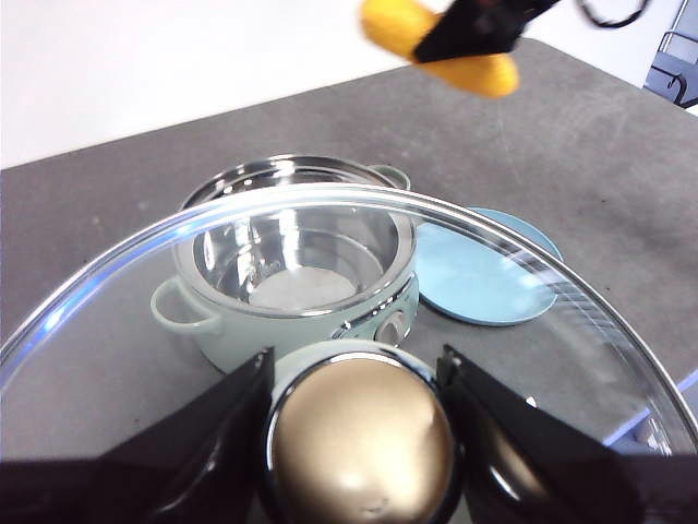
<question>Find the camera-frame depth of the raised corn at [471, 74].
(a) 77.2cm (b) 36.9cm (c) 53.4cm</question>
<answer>(b)</answer>
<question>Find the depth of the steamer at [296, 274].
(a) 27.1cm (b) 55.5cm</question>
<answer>(b)</answer>
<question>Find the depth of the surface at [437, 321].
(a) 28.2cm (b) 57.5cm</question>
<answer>(b)</answer>
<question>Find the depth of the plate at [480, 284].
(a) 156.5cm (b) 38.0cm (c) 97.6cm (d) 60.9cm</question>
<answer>(d)</answer>
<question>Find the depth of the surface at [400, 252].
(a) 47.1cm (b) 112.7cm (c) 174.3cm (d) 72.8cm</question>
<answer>(a)</answer>
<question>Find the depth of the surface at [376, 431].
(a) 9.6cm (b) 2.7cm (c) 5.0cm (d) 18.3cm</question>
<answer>(a)</answer>
